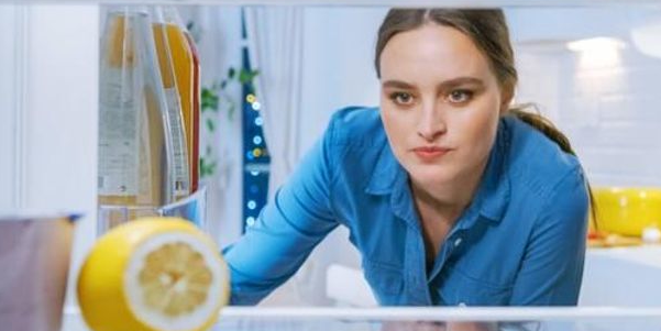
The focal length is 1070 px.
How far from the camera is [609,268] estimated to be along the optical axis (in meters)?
2.90

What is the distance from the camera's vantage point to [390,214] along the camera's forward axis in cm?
170

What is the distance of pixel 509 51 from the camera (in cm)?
168

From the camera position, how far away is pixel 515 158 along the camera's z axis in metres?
1.61

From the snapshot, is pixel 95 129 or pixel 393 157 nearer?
pixel 95 129

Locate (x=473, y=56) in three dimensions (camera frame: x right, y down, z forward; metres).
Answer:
(0.22, -0.17, 1.63)

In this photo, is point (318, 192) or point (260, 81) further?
point (260, 81)

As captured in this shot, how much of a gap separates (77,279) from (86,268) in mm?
12

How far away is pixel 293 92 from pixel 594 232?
1.63m

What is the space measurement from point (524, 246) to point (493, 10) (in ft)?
1.18

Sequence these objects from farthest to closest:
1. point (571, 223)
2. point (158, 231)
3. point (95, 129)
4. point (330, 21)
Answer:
point (330, 21)
point (571, 223)
point (95, 129)
point (158, 231)

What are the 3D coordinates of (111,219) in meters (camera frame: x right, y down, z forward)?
(-0.23, 0.06, 1.13)

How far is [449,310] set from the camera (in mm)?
1040

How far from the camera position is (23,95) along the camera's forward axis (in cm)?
107

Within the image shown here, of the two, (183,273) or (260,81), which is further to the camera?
(260,81)

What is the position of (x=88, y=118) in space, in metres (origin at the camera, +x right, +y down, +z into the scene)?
(-0.25, -0.05, 1.09)

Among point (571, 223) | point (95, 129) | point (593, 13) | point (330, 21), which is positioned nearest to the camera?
point (95, 129)

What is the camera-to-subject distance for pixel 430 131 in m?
1.61

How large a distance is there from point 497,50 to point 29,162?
0.82 metres

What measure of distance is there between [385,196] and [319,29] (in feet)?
9.15

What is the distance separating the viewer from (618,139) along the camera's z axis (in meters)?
3.68

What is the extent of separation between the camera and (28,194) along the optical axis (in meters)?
1.10

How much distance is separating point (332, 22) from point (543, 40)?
1070 mm
